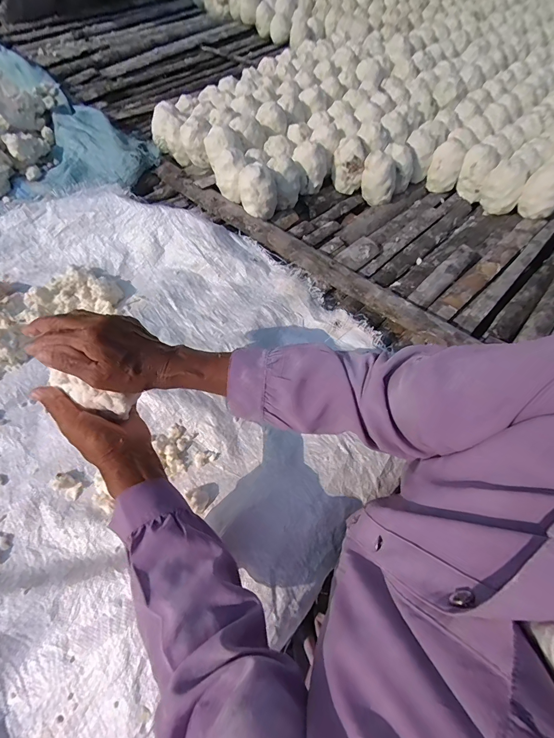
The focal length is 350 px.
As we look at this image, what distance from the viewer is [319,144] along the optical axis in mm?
771

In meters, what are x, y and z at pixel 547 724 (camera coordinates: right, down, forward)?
(0.086, 0.113, 0.110)

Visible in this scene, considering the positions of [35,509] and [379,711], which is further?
[35,509]

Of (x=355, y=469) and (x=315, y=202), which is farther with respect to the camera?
(x=315, y=202)

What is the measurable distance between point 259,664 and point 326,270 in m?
0.584

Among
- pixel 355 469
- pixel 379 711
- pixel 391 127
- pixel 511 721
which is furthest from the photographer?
pixel 391 127

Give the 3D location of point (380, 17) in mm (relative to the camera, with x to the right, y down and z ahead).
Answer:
(337, -1143, 1132)

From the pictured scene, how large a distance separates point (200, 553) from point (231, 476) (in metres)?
0.188

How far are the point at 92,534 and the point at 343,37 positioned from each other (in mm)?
1459

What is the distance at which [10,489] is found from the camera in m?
0.518

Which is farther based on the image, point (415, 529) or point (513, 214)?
point (513, 214)

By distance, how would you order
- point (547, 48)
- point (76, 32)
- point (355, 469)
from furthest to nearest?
point (76, 32) → point (547, 48) → point (355, 469)

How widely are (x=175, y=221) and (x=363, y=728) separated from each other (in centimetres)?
75.1

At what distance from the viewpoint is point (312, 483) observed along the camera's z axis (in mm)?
465

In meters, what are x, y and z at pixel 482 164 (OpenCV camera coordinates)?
(0.452, -0.450, 0.765)

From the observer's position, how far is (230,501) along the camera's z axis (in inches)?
18.58

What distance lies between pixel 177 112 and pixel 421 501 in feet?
3.292

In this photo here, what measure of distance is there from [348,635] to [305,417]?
0.618 feet

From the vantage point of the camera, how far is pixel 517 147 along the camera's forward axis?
0.823 meters

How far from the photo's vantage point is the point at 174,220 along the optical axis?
0.699m

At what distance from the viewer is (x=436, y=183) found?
0.842 meters

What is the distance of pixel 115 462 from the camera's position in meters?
0.356

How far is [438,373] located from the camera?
29.0cm
